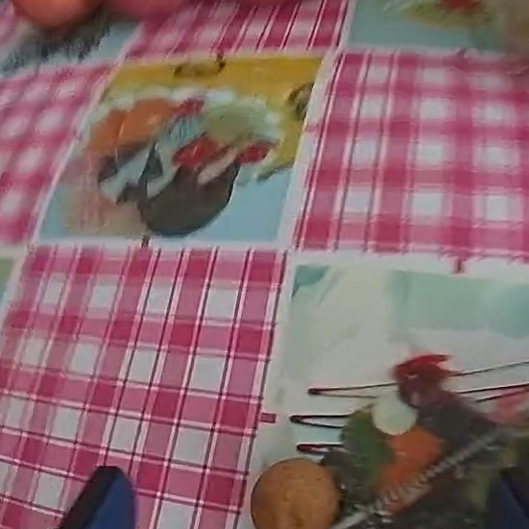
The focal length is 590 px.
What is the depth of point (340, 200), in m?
0.222
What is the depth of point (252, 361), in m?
0.203
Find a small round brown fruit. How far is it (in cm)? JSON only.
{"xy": [295, 500], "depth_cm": 15.8}
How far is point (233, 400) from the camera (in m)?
0.198
